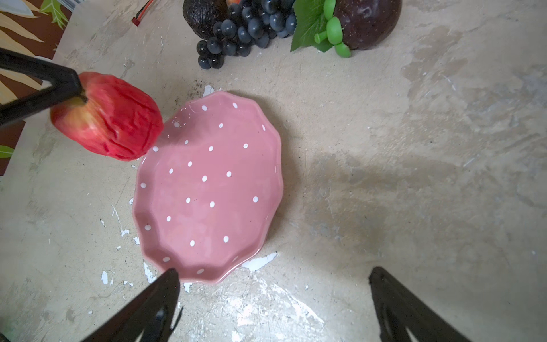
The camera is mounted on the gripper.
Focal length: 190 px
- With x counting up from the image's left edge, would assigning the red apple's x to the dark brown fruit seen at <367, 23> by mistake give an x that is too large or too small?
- Too small.
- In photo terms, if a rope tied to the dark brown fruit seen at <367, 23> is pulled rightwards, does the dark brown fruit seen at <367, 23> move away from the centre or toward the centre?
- Away from the centre.
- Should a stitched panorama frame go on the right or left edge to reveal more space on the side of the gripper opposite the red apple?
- Right.
